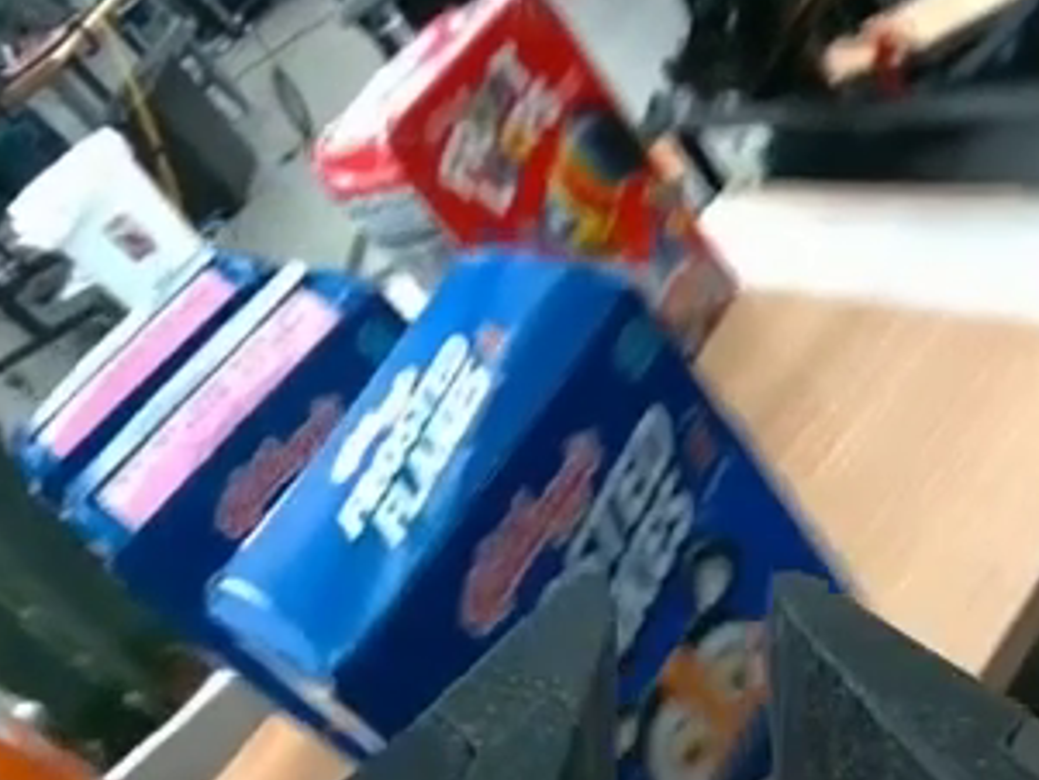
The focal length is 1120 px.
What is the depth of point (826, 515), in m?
0.278
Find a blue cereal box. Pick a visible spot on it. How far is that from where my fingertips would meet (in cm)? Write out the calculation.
Where the fingertips would meet: at (693, 620), depth ≈ 11.0 cm
Blue cereal box: at (160, 333), depth ≈ 25.8 cm
Forward = object depth - fingertip depth = 25.8 - 11.0 = 14.8 cm
Right of the fingertips ≈ -10.9 cm
Down from the fingertips ≈ -4.0 cm
Straight-line distance = √(forward² + right² + down²) = √(14.8² + (-10.9)² + (-4.0)²) = 18.8 cm
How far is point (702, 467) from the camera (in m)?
0.171
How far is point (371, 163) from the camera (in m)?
0.287
